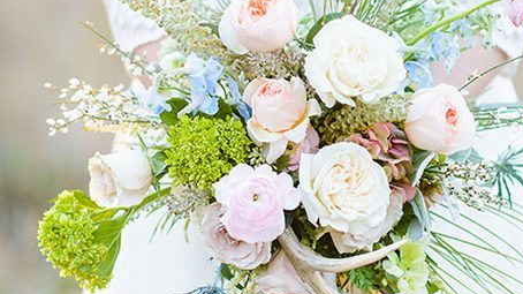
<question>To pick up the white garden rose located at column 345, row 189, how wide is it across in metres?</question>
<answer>0.09</answer>
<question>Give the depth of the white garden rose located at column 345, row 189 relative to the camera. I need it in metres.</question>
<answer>1.51</answer>
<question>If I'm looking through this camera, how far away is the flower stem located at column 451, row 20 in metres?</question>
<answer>1.60</answer>
